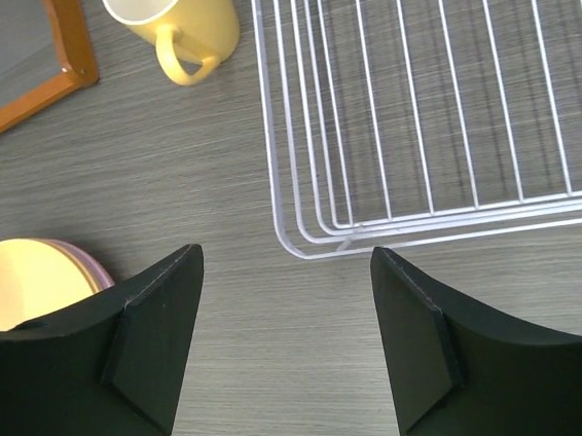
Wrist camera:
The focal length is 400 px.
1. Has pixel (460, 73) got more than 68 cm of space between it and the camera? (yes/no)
No
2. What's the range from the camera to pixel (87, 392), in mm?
It's about 69 mm away.
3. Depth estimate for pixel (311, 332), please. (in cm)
The depth is 33.7 cm.
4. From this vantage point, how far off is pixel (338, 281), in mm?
The camera is 332 mm from pixel (338, 281).
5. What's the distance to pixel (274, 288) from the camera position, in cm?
Roughly 34.9 cm.
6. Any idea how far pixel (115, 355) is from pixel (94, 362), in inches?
It comes to 0.3 in.
